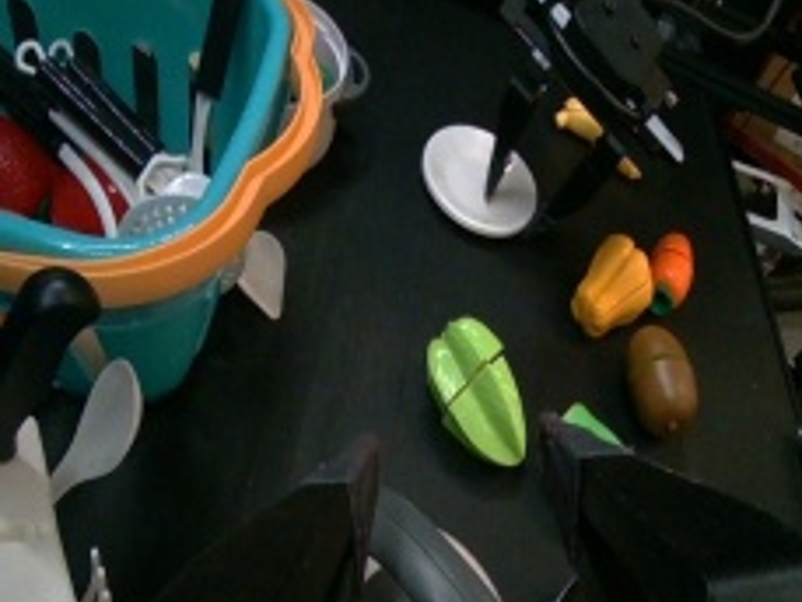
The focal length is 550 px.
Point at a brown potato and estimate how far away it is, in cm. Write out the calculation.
Position in the image: (660, 376)
Edges: (628, 381), (695, 381)
Apparent span = 695 - 628 = 67 px
True span ≈ 4.4 cm
Distance = focal length * true span / apparent span = 550 * 4.4 / 67 = 36.1 cm
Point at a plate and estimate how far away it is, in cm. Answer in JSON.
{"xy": [457, 159], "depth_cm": 47.4}
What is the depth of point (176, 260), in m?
0.18
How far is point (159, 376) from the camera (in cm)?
27.7
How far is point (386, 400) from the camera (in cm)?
35.2
